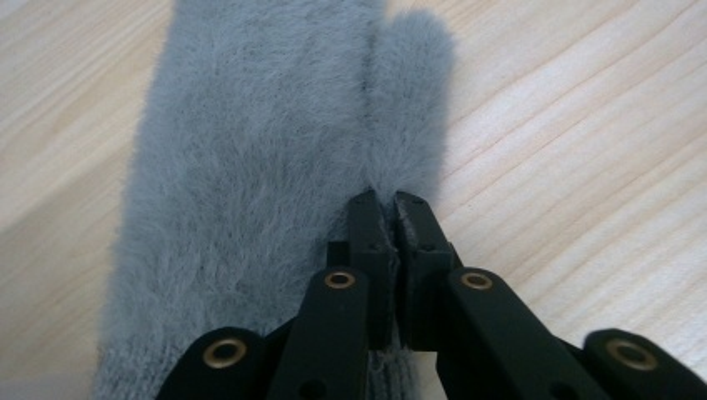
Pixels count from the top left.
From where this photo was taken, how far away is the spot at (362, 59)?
13.5 cm
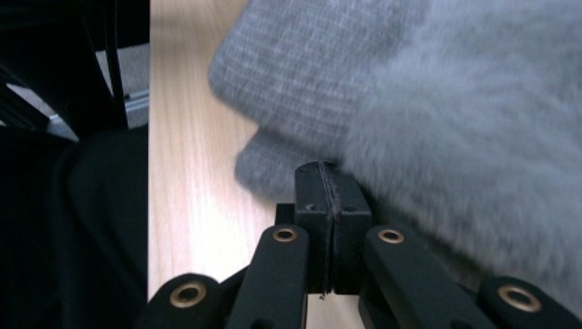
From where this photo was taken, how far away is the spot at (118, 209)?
23.9 cm
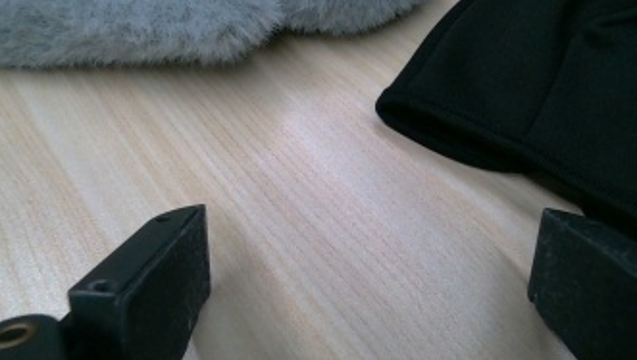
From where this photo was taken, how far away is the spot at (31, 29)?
13.9 cm
